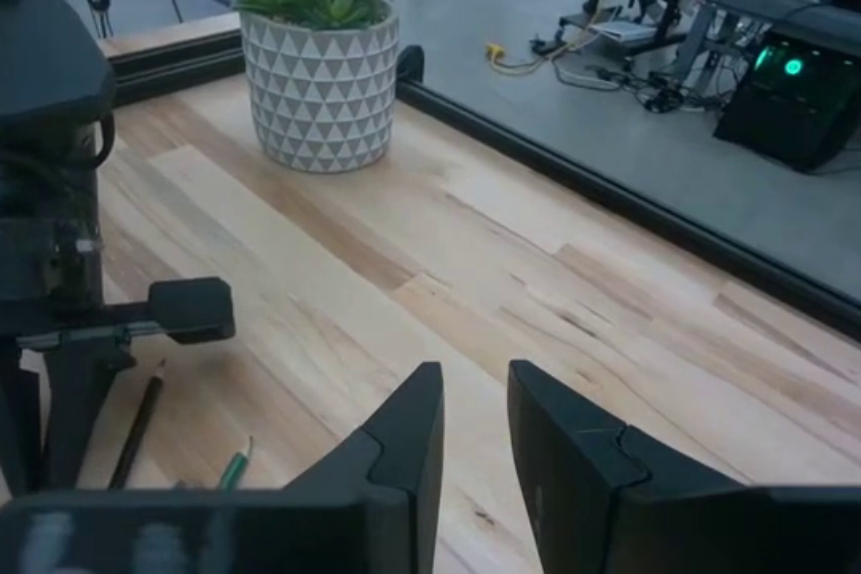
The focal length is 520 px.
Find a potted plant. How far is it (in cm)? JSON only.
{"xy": [319, 42], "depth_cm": 39.1}
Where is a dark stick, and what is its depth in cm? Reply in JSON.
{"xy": [128, 455], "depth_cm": 27.1}
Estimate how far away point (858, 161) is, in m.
2.497
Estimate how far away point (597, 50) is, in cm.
326.9
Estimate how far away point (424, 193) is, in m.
0.472
